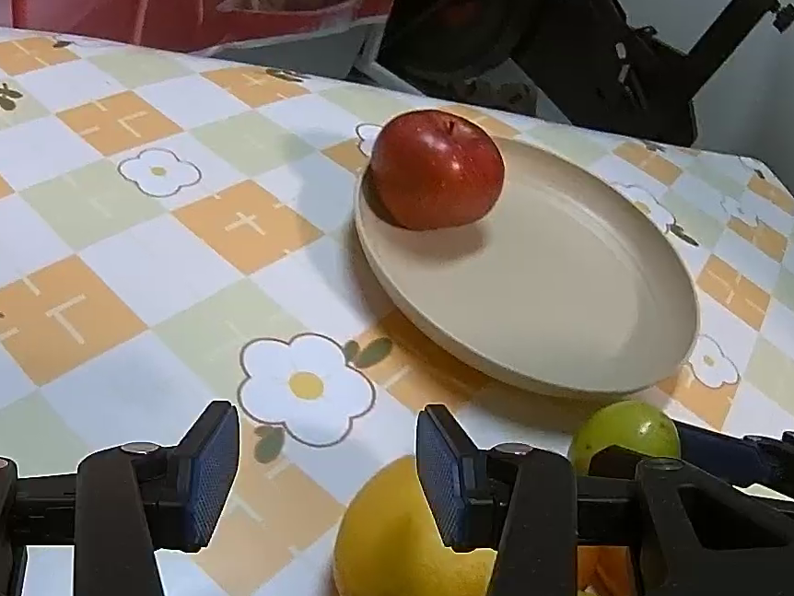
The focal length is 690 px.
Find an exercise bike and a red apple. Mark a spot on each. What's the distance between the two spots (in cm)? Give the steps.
Exercise bike: pixel (473, 5), depth ≈ 130.7 cm
Red apple: pixel (437, 171), depth ≈ 32.4 cm
Gap across the image ≈ 53.0 cm
Depth gap = 130.7 − 32.4 = 98.3 cm
Total distance = √(gap across the image² + depth gap²) = √(53.0² + 98.3²) = 111.7 cm
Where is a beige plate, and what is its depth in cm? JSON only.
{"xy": [560, 292], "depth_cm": 35.1}
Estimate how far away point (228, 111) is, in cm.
41.7
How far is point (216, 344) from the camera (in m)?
0.282
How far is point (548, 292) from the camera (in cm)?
34.9
